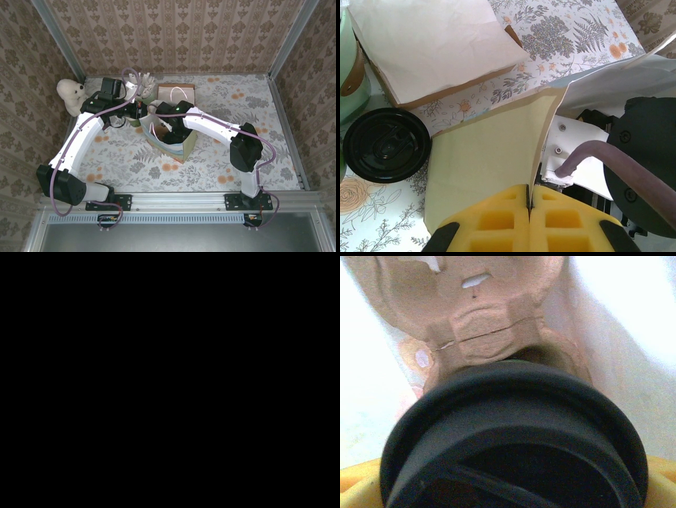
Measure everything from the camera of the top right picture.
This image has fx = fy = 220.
Is the holder at (351,82) positioned to the left or right of the gripper in this frame?
left
If we only count the gripper's forward direction, how far is the holder at (351,82) from the fingertips, in metres? No need to be exact.
0.14
